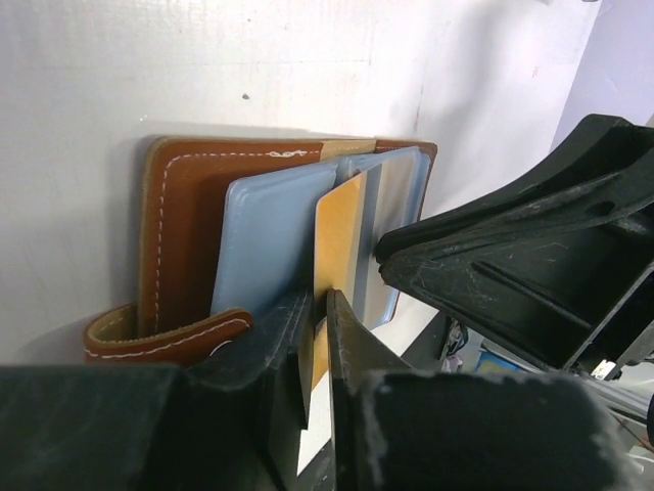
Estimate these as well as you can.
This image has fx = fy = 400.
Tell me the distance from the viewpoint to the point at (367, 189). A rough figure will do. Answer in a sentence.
The point at (367, 189) sits 0.15 m from the camera.
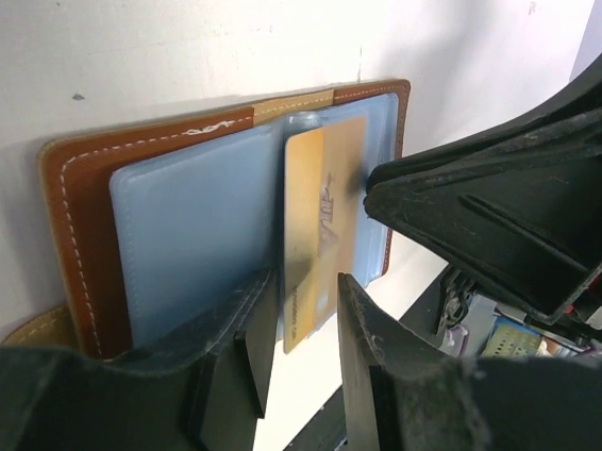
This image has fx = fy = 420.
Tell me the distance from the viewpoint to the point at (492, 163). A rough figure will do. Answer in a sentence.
The point at (492, 163) sits 0.14 m from the camera.
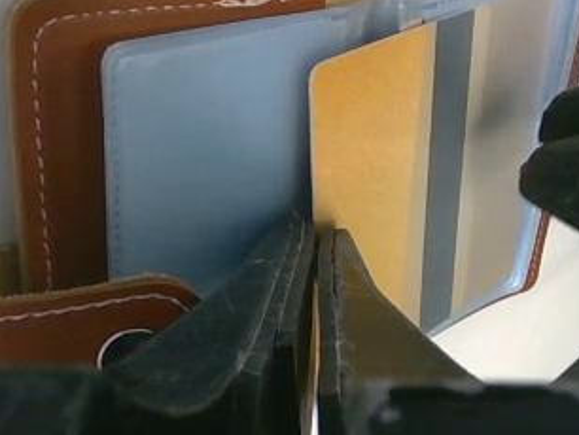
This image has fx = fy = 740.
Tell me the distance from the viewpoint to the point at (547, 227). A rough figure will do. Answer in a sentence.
The point at (547, 227) sits 0.24 m from the camera.
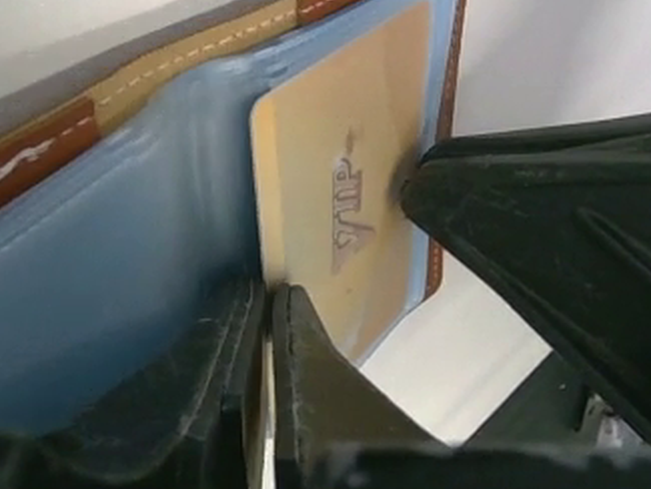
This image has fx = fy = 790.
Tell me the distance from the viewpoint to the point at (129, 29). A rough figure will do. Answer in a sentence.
The point at (129, 29) sits 0.12 m from the camera.
